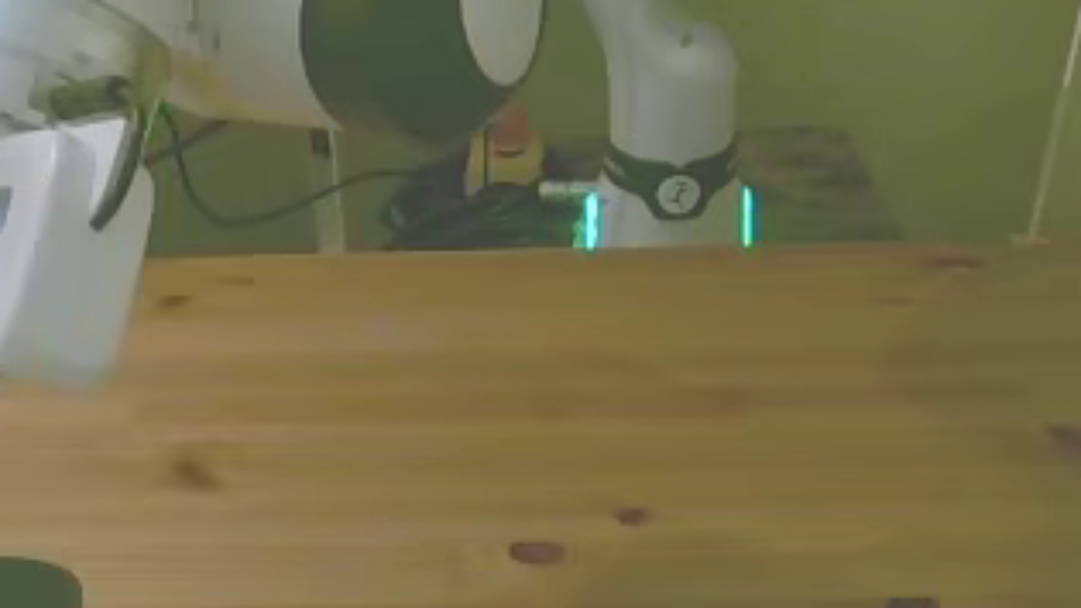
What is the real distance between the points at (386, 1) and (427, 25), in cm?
1.6
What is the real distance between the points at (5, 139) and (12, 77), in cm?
2.2
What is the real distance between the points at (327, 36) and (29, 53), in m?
0.10
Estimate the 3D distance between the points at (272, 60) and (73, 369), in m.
0.16
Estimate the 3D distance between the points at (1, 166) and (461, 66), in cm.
16.0
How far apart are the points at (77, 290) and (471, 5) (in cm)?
17.6
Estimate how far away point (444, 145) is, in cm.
50.5
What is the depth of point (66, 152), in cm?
37.8
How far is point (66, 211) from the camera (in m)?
0.38
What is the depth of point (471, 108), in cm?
48.7
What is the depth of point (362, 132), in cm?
50.3
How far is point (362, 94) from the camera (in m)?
0.48
